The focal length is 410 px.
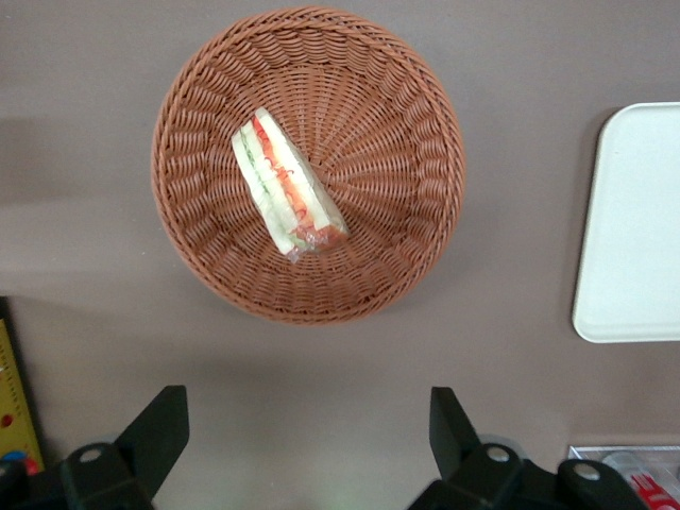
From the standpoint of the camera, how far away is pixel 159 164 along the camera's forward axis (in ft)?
1.243

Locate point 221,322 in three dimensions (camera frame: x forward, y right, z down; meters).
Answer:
(0.491, -0.145, 0.074)

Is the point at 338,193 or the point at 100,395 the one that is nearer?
the point at 338,193

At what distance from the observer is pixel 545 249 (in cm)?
46.1

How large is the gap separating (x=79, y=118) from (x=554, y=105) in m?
0.485

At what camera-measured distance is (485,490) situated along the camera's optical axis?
0.088 m

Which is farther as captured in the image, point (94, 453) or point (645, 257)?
point (645, 257)

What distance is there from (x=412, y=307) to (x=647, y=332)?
28.4 cm

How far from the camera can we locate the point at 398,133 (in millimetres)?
411

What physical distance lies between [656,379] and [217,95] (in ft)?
1.992

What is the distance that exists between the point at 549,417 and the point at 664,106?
1.245 ft

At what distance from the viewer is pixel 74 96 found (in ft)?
1.357

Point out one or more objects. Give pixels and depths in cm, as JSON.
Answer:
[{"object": "basket", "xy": [425, 234], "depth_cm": 41.0}, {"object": "sandwich", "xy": [288, 183], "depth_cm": 34.2}]

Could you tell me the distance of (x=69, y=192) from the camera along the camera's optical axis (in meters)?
0.444

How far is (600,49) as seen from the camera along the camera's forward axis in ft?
1.308

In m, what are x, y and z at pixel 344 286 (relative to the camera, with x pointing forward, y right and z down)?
(0.446, 0.002, 0.028)

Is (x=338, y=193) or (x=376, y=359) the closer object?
(x=338, y=193)

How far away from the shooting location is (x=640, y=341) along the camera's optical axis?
495 mm
